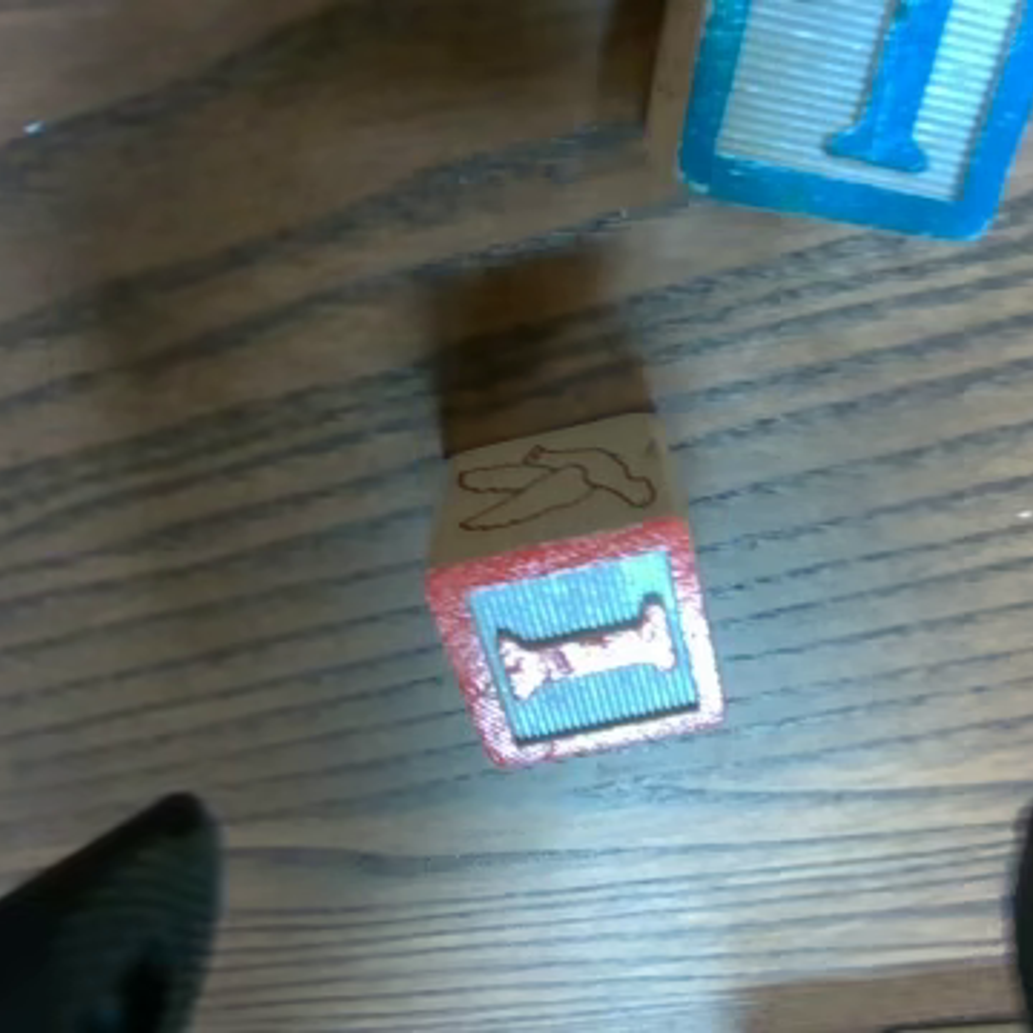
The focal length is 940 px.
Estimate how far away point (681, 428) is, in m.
0.126
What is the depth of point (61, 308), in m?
0.115
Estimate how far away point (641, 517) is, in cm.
10.2
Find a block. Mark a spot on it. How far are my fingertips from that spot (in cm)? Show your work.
Where the fingertips would meet: pixel (590, 849), depth ≈ 9.5 cm
Block: pixel (560, 583), depth ≈ 10.3 cm
Forward = object depth - fingertip depth = 10.3 - 9.5 = 0.8 cm
Right of the fingertips ≈ -0.3 cm
Down from the fingertips ≈ -2.7 cm
Straight-line distance = √(forward² + right² + down²) = √(0.8² + (-0.3)² + (-2.7)²) = 2.8 cm
